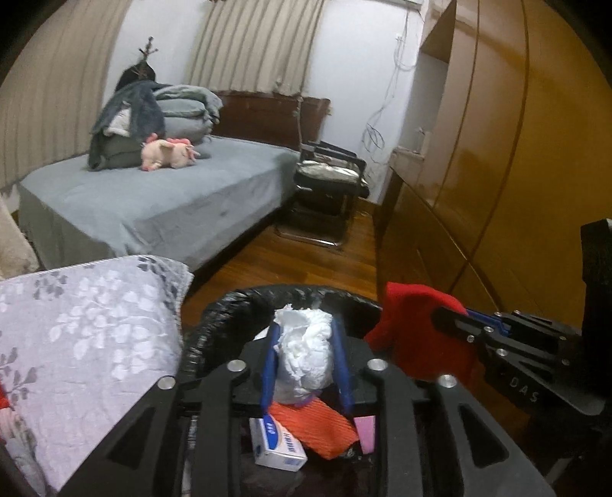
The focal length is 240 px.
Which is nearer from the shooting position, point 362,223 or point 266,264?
point 266,264

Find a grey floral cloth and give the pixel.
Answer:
(77, 333)

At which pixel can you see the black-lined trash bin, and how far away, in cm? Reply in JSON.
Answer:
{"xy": [230, 306], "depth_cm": 25.4}

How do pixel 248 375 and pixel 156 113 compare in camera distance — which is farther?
pixel 156 113

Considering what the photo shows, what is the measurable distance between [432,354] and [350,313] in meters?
0.189

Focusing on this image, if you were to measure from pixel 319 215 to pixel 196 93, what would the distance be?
137.2 cm

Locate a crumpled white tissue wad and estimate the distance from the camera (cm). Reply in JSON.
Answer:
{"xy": [304, 356], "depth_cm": 9.7}

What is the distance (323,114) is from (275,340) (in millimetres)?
2319

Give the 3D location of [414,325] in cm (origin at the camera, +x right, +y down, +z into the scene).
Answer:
(8.6, 5.2, 16.8)

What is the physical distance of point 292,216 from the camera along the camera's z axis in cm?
182.6

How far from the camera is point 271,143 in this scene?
6.952 ft

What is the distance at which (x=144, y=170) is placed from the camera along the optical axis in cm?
88.9

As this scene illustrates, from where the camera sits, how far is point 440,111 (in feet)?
2.653

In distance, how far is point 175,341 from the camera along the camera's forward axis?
0.832ft

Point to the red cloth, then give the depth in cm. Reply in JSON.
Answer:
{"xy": [417, 333], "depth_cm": 16.7}

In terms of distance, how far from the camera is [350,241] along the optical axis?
173.7 cm

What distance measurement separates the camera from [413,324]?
0.553 feet

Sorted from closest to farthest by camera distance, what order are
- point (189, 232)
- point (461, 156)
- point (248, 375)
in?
point (248, 375), point (461, 156), point (189, 232)

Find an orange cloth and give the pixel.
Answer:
[325, 428]

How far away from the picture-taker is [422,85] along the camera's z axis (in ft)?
5.033

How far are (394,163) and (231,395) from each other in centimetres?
209.7

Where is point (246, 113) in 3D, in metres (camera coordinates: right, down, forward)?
(-0.612, -1.525, 2.024)
